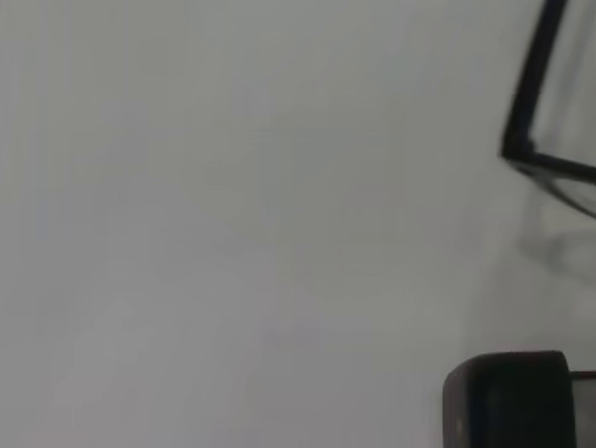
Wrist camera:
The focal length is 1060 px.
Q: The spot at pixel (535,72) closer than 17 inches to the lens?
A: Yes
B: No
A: A
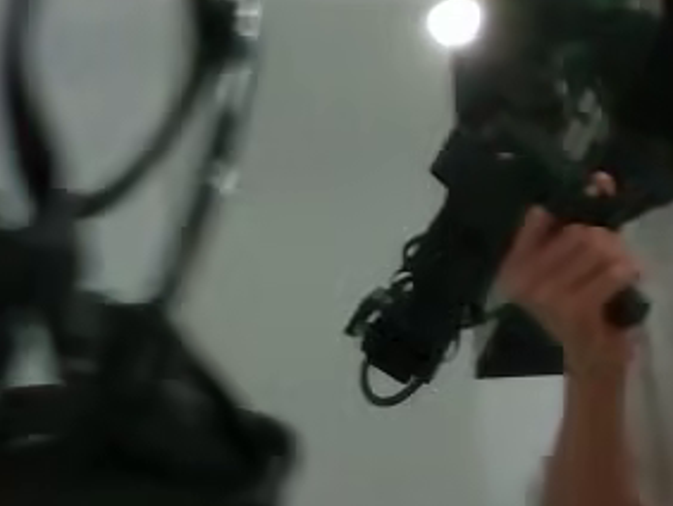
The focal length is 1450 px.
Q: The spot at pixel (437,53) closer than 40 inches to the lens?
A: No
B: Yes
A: A
